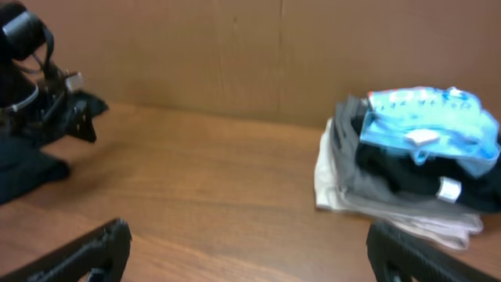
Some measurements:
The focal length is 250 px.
How far is the blue fabric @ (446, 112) displaced sideways from the gripper fingers, in cm? Digits only. Use signs: + is right.
31.4
does the little white tag @ (449, 192) fall within 90 cm of gripper tips
Yes or no?
yes
Along the gripper's axis, how far is the blue fabric ahead of the jaws, in cm? Digits only.
31.4
